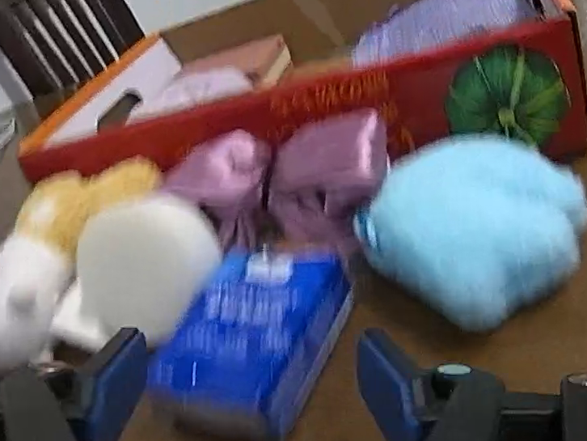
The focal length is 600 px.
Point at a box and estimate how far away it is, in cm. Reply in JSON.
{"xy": [238, 370], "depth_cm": 19.6}
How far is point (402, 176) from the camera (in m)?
0.228
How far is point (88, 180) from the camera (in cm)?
34.0
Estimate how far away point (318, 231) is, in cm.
25.5
